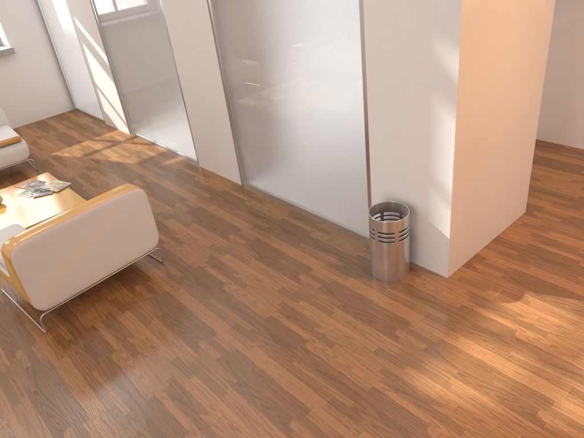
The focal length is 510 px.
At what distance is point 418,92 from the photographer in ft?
8.98

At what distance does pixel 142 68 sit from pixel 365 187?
298 cm

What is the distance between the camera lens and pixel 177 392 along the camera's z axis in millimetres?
2644

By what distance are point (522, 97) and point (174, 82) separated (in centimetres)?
309

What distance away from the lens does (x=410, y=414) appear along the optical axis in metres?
2.37

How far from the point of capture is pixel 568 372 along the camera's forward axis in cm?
246

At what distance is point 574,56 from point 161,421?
414 cm

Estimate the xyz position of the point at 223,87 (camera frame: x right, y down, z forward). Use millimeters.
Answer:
(-561, -1082, 4161)

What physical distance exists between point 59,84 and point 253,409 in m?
6.22

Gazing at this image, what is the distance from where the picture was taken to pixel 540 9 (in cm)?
287

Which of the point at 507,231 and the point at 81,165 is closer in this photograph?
the point at 507,231

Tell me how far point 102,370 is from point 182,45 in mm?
2787

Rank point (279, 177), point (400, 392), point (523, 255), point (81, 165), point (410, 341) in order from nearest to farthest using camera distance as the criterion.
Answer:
point (400, 392) → point (410, 341) → point (523, 255) → point (279, 177) → point (81, 165)

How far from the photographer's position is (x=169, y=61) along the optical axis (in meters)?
4.68

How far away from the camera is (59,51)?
6819 millimetres

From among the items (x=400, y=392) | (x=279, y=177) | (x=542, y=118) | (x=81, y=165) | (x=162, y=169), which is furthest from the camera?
(x=81, y=165)

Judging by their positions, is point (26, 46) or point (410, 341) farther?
point (26, 46)

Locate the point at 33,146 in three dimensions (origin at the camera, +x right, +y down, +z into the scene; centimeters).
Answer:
(-316, -89, 619)

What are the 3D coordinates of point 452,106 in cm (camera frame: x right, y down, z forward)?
(83, -58, 262)

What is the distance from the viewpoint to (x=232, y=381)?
2.67 meters

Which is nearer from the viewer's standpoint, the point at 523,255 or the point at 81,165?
the point at 523,255

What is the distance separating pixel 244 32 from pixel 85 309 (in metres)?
2.22

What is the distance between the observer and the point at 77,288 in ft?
10.5
